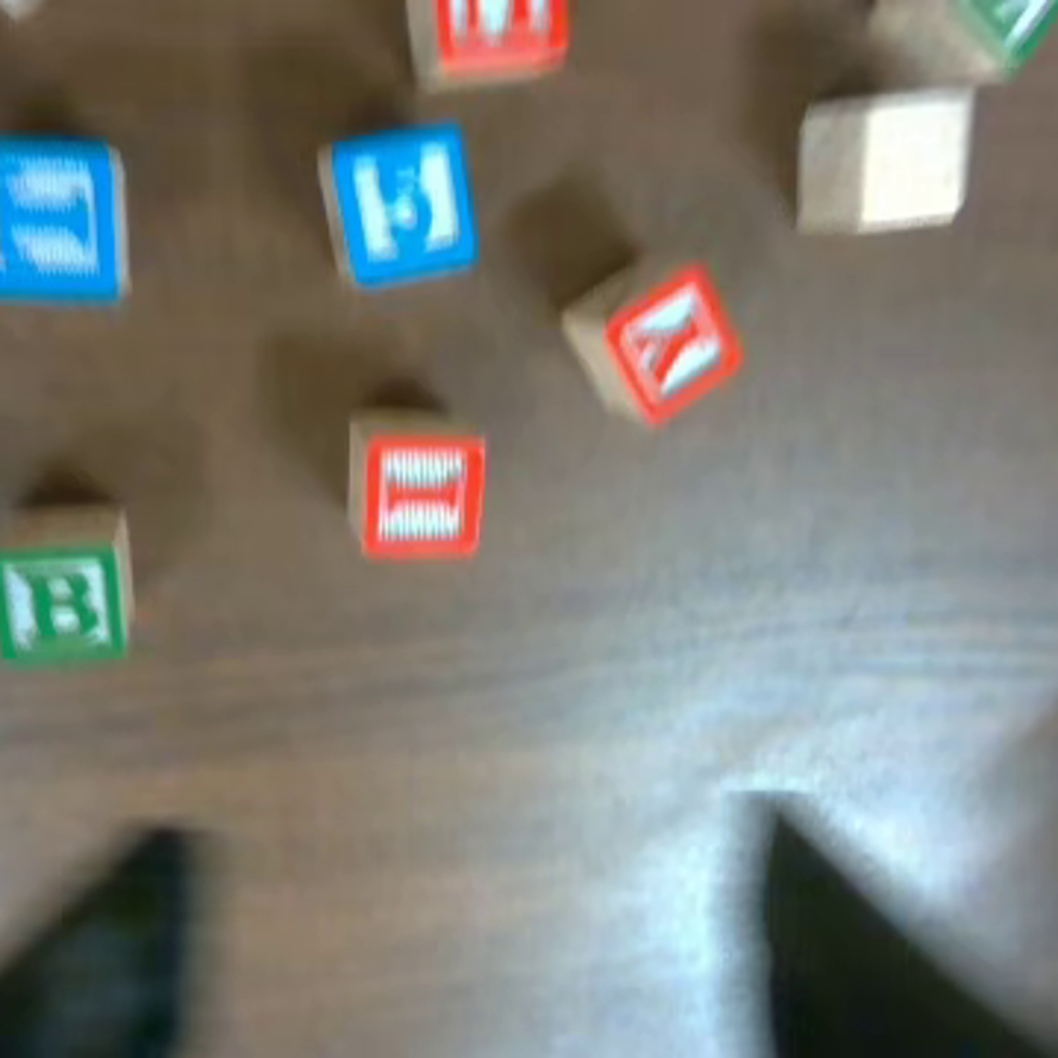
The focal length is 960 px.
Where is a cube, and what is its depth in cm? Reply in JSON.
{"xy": [395, 186], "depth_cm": 21.8}
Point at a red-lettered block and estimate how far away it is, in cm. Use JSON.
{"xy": [415, 456], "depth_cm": 24.0}
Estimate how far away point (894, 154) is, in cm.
24.0
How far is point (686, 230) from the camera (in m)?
0.267
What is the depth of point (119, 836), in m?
0.289
